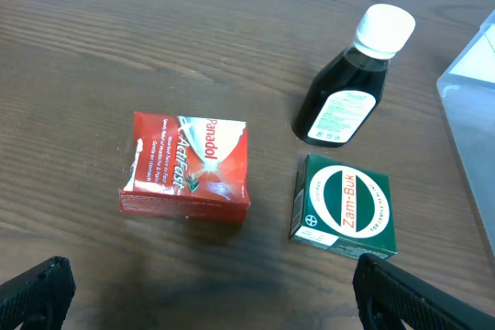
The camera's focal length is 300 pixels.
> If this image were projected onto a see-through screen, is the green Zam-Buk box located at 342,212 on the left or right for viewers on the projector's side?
right
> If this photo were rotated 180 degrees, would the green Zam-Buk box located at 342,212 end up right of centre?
no
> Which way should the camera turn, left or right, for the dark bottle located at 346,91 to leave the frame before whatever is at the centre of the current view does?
left
